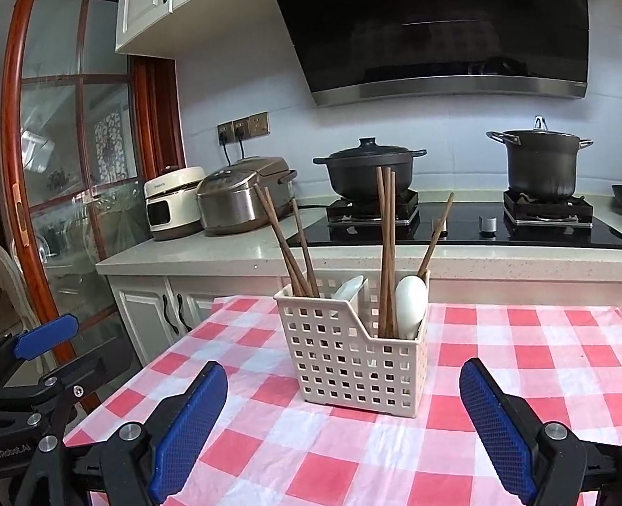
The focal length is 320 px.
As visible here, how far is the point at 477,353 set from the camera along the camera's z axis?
39.5cm

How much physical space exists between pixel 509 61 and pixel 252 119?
0.96 metres

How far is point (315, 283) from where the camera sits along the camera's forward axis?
0.39 m

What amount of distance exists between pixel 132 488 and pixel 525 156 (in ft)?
2.71

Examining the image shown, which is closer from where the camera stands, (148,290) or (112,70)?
(148,290)

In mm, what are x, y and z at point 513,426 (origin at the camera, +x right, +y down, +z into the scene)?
(57, 49, 70)

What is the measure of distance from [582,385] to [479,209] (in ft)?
2.09

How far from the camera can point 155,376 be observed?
0.47 m

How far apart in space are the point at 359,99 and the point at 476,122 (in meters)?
0.39

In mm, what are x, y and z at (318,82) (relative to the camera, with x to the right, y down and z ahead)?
(13, -556, 960)

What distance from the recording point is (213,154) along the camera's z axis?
4.493ft

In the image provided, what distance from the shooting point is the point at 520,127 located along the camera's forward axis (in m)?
0.85

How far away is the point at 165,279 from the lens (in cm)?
86.4

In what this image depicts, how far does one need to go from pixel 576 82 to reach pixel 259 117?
115.0 centimetres

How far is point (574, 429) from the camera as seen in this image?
8.61 inches

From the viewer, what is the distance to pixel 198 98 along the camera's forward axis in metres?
1.31

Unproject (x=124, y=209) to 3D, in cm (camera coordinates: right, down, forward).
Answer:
(-95.6, -23.7, 145.6)

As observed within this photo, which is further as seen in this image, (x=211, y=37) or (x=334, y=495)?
(x=211, y=37)

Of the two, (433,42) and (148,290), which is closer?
(433,42)

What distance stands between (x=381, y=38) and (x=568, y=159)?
23.95 inches

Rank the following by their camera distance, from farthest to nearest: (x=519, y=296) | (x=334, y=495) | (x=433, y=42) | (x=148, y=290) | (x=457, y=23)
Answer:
(x=148, y=290), (x=433, y=42), (x=457, y=23), (x=519, y=296), (x=334, y=495)

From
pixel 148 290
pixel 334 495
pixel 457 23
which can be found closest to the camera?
pixel 334 495

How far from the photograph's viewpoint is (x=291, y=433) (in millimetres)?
323
